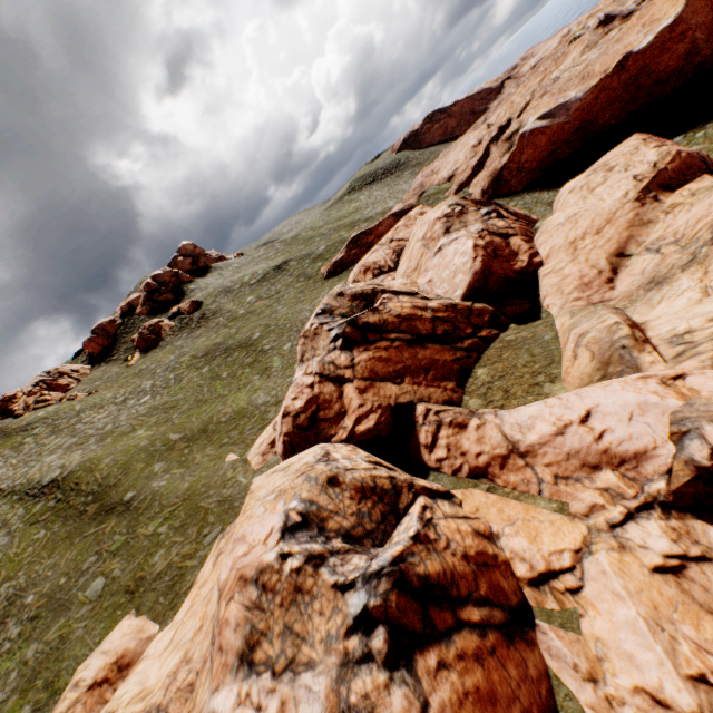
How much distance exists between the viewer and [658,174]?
24.5m

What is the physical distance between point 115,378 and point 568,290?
56.9 meters

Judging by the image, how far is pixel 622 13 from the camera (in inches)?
1927

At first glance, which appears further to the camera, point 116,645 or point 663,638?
point 116,645

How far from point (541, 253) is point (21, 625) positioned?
4206 cm

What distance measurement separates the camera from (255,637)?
410 inches

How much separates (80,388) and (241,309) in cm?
2677

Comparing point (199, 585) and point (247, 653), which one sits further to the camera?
point (199, 585)

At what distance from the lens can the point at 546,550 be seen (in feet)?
43.1

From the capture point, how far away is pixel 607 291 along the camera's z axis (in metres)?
21.7

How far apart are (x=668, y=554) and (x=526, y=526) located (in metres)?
4.28

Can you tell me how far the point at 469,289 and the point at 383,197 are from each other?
47.2 meters

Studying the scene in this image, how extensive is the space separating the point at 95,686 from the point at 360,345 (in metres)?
20.2

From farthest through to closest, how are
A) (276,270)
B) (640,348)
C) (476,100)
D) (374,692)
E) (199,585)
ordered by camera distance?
(476,100) > (276,270) > (199,585) > (640,348) > (374,692)

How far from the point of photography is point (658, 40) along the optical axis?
34656 mm

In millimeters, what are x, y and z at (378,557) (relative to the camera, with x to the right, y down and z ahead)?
(695, 6434, 11406)

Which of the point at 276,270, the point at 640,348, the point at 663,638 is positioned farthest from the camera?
the point at 276,270

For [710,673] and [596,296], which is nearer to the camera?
[710,673]

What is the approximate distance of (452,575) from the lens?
11641 mm

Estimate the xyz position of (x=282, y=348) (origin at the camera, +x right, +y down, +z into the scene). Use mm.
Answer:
(-7786, -878, 37469)

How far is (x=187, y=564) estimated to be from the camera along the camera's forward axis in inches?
806

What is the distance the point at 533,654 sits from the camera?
11.2m

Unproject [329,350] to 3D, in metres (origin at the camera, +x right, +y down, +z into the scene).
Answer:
(-1.80, -0.40, 23.45)
